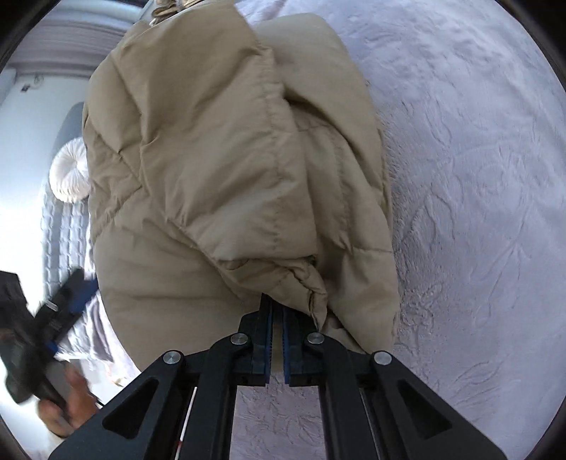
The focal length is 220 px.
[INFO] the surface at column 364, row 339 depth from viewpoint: 9.2 centimeters.
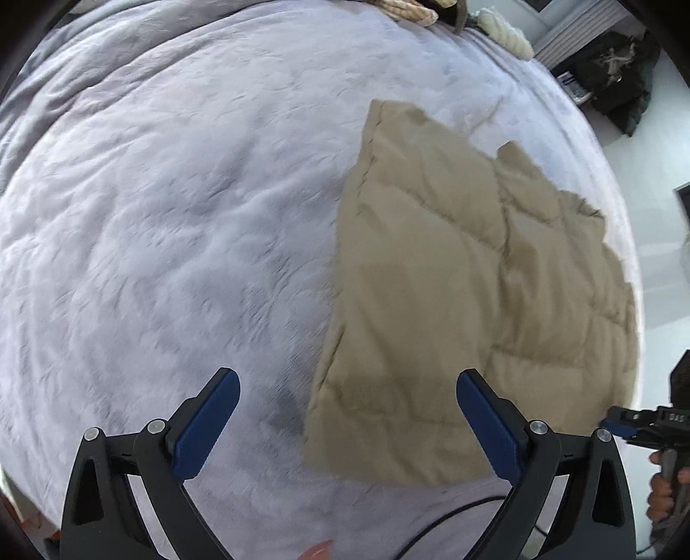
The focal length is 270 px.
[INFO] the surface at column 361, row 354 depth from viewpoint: 13.5 centimeters.
